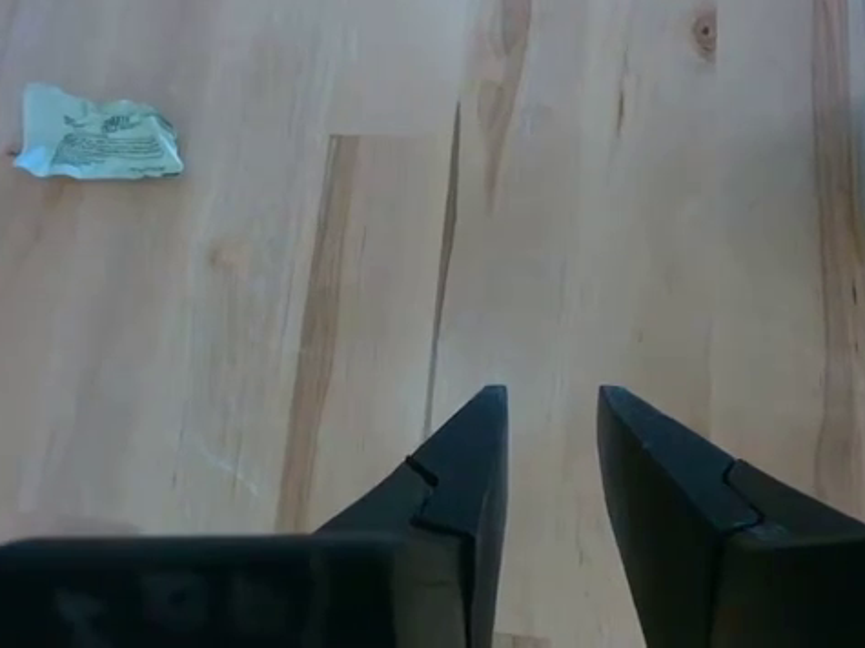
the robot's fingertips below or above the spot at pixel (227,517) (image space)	above
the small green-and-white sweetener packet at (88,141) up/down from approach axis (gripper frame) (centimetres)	4.2 up
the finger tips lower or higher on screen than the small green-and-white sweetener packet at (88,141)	lower
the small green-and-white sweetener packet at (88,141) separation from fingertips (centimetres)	20.3
